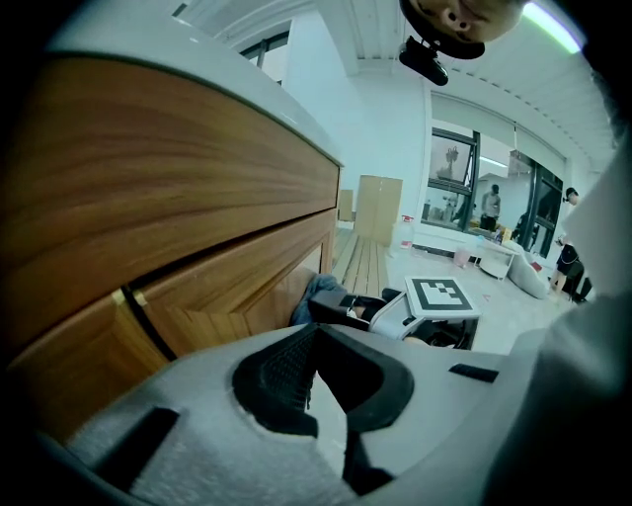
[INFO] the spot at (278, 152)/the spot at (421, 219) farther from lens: The spot at (421, 219)
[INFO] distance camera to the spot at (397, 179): 1.867 m
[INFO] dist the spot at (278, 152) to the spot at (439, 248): 2.601 m
